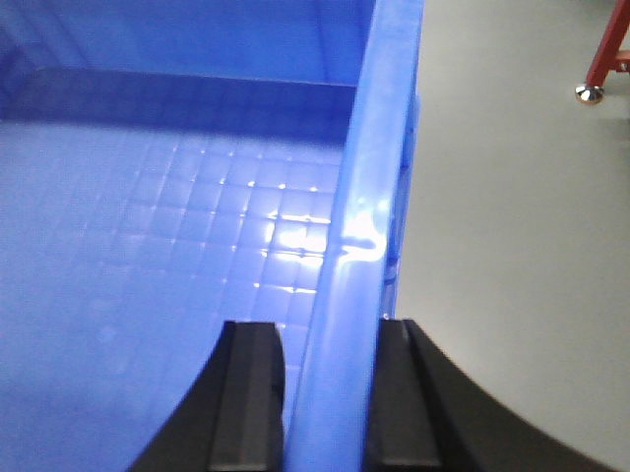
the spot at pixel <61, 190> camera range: 33.8 centimetres
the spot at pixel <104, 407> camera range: 26.4 centimetres
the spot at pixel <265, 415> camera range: 8.2 centimetres
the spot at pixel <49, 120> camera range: 36.9 centimetres
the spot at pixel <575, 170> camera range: 133.3 centimetres
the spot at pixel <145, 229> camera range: 31.0 centimetres
